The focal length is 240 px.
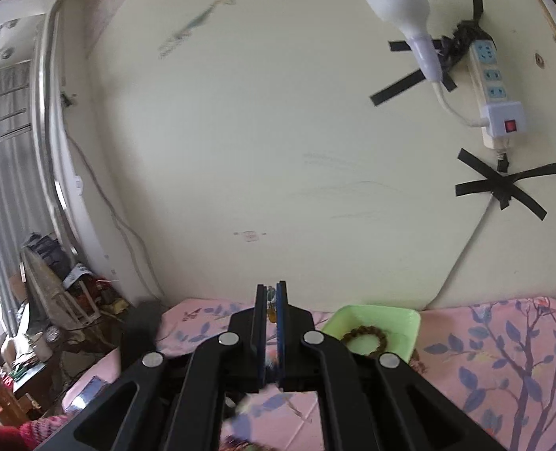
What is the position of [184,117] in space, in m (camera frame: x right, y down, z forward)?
(-0.215, -0.251, 0.494)

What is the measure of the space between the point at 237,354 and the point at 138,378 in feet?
0.113

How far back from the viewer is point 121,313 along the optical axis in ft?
2.466

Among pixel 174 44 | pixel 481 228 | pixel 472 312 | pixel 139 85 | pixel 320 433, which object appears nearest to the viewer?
pixel 320 433

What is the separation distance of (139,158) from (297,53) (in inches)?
21.67

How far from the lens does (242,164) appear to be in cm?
47.0

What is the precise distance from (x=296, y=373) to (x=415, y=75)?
1.251ft

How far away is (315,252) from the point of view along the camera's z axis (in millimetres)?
471

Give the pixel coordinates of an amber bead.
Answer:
(270, 312)

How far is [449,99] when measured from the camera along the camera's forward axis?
25.0cm

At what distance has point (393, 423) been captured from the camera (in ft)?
0.136

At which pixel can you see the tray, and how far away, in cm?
[407,316], 36.8 cm

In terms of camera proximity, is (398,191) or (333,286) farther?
(333,286)

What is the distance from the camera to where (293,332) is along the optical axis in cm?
8.4

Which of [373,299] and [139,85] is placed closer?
[373,299]

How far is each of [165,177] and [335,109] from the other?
1.551 ft

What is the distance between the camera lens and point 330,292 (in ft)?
1.613

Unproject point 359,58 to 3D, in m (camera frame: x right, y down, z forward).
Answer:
(0.125, -0.253, 0.289)

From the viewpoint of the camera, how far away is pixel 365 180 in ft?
1.208
